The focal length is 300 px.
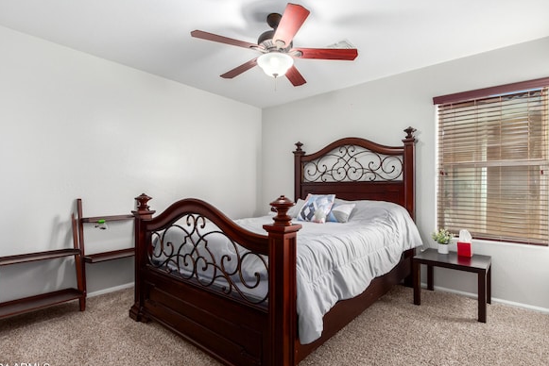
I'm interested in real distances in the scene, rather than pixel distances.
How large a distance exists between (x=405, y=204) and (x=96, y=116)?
3.48 meters

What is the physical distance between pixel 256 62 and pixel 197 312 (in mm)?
1919

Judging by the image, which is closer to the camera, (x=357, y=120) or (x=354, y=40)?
(x=354, y=40)

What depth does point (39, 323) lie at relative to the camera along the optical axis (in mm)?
2553

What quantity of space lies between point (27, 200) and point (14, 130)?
0.62 m

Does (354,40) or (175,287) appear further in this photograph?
(354,40)

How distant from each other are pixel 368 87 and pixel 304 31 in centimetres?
155

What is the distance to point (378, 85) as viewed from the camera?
12.1ft

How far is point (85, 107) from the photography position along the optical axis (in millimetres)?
3114

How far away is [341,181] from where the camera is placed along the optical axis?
13.0ft

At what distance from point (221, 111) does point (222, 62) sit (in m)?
1.21

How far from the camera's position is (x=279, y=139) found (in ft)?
15.7

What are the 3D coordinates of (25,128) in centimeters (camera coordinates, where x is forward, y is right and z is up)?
(276, -223, 49)

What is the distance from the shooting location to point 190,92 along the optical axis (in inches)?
159

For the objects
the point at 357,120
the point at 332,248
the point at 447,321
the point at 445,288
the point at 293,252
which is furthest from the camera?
the point at 357,120

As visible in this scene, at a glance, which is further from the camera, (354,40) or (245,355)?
(354,40)

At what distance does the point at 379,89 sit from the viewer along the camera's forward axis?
3.67m

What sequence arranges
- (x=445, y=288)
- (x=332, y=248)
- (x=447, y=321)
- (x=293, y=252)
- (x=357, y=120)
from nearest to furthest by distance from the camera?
(x=293, y=252) < (x=332, y=248) < (x=447, y=321) < (x=445, y=288) < (x=357, y=120)

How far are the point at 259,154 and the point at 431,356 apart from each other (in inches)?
146

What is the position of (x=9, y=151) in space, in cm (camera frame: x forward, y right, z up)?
(269, -230, 28)

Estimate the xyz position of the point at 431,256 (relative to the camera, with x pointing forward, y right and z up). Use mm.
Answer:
(2857, 1538, -716)

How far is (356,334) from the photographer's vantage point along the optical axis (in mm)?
2244

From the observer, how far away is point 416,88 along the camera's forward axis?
3373mm
